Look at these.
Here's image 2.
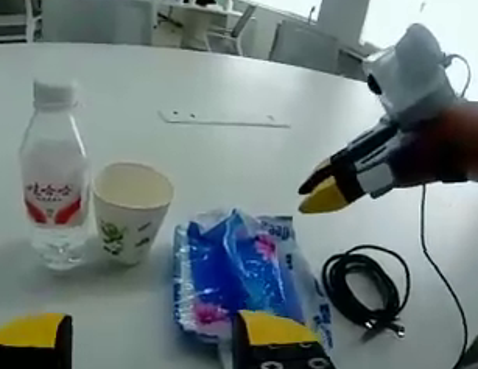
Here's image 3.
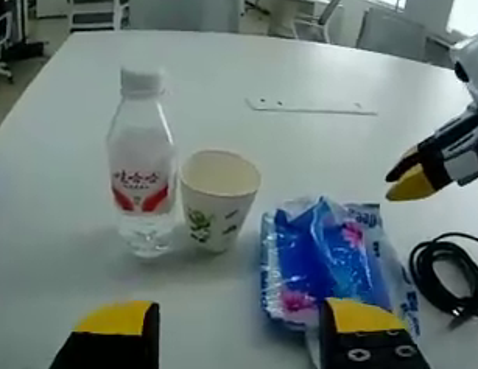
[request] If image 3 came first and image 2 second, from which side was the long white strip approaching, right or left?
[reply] Right.
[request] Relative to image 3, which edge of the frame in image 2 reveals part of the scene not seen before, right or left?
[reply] Right.
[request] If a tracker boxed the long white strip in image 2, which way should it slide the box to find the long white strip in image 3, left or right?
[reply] Right.
